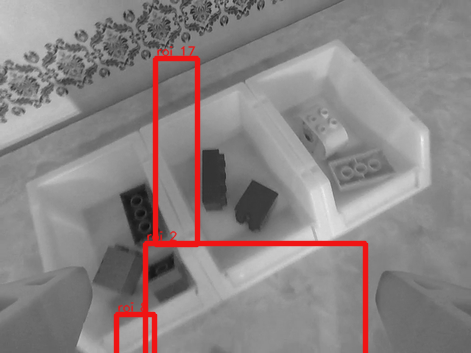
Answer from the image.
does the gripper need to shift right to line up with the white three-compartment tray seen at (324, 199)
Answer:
yes
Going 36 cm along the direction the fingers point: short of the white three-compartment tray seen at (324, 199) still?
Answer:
no
